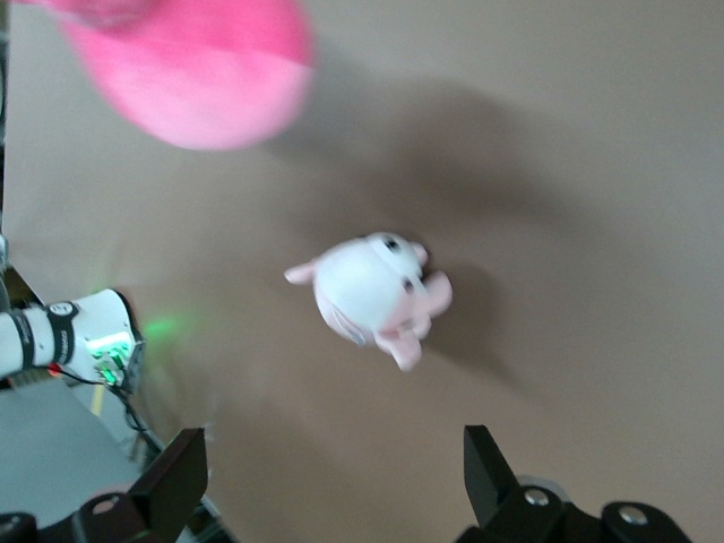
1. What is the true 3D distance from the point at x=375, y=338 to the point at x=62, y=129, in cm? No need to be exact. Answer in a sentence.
The actual distance between the point at x=375, y=338 and the point at x=62, y=129 is close to 102 cm.
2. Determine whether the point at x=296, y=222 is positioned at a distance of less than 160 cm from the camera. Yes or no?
Yes
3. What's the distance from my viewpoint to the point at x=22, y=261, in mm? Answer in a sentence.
From the lens, the point at x=22, y=261 is about 1250 mm away.
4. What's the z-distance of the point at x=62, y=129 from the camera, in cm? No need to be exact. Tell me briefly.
The point at x=62, y=129 is at a depth of 102 cm.
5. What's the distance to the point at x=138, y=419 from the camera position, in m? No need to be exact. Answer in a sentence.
From the viewpoint of this photo, the point at x=138, y=419 is 0.98 m away.
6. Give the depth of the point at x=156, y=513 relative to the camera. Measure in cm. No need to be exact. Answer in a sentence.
Looking through the camera, the point at x=156, y=513 is about 11 cm away.
